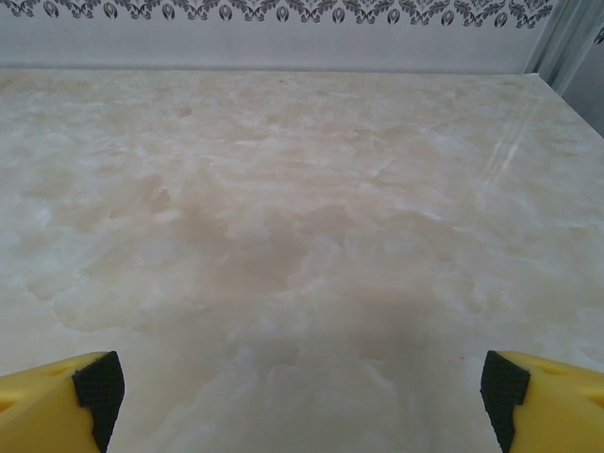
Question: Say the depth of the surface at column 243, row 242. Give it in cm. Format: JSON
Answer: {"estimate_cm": 22.9}

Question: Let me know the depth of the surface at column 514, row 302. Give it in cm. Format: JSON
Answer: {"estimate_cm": 20.5}

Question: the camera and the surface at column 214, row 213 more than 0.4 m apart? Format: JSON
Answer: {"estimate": false}

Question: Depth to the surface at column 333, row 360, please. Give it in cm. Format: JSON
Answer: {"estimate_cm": 18.0}

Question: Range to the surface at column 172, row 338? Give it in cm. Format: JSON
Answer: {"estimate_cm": 18.5}

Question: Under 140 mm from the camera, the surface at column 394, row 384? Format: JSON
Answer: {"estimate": false}

